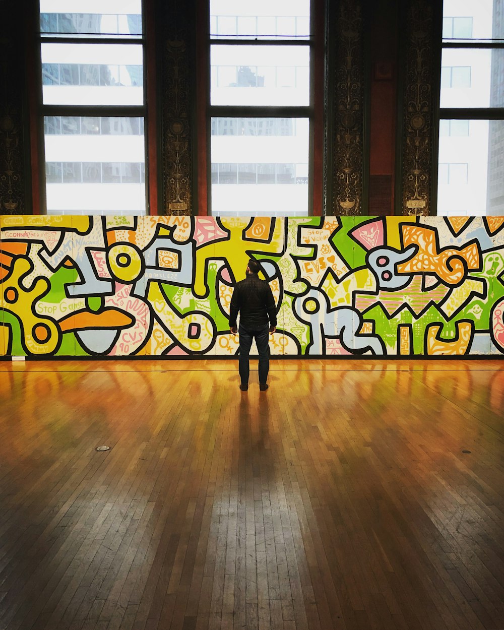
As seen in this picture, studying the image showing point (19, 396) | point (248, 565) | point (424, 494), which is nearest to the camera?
point (248, 565)

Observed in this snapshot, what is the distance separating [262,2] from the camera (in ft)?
32.5

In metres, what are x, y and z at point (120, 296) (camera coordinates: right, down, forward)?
(-2.14, -0.31, 8.49)

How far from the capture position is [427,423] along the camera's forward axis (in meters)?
5.08

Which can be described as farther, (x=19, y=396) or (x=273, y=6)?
(x=273, y=6)

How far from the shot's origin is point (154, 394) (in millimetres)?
6246

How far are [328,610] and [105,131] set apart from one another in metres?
9.56

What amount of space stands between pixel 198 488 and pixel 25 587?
1.31m

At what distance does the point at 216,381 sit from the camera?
698cm

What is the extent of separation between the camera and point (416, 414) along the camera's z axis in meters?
5.38

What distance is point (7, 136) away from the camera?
31.7 ft

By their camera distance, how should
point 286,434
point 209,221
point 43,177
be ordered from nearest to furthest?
1. point 286,434
2. point 209,221
3. point 43,177

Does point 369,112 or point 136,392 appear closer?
point 136,392

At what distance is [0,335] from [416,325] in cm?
685

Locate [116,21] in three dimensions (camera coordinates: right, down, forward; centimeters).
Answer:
(-255, -552, 980)

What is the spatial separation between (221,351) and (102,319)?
6.63 ft

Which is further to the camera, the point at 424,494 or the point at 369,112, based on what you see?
the point at 369,112

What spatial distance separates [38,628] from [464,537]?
2225mm

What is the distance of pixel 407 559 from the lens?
2.70m

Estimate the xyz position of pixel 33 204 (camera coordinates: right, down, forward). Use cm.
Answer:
(-412, -208, 982)

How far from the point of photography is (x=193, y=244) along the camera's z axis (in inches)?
332

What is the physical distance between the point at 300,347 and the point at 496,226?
3773mm

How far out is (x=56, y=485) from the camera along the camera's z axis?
3627 mm
